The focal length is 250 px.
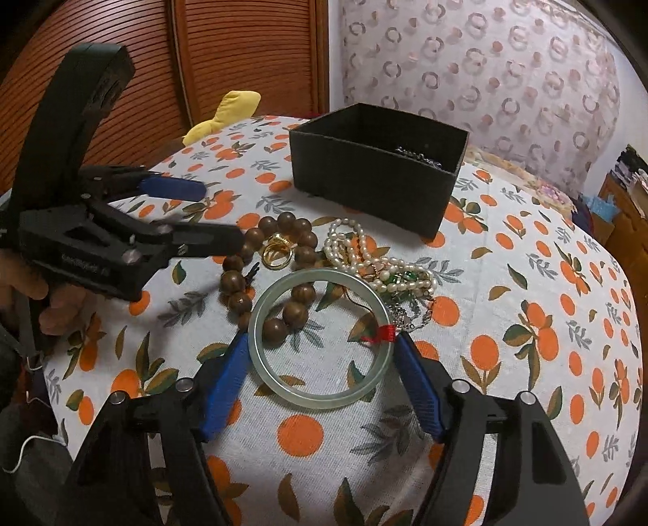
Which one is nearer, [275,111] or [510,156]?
[275,111]

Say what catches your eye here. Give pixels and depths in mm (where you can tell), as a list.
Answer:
- black box [377, 170]: 156 mm
- gold ring [278, 253]
- tablecloth [526, 363]: 107 mm
- jade bangle [320, 338]

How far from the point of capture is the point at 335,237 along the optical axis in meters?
0.167

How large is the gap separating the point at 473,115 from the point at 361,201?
1.969 metres

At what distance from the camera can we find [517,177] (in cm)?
84.7

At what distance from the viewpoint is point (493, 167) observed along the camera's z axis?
88.6 cm

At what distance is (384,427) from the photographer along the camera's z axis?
3.86 inches

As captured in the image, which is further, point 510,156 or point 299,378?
point 510,156

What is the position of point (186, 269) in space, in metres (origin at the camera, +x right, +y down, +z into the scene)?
(-0.098, -0.002, 0.161)

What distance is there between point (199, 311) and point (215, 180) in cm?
16.3

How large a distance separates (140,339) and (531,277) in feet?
0.944

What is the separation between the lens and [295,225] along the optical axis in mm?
170

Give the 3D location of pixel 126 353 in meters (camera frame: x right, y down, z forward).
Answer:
(-0.128, 0.052, 0.119)

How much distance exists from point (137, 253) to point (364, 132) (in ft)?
0.859

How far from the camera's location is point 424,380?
3.11 inches

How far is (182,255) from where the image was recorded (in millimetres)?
107

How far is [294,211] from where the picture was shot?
7.71 inches

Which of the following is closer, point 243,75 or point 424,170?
point 424,170
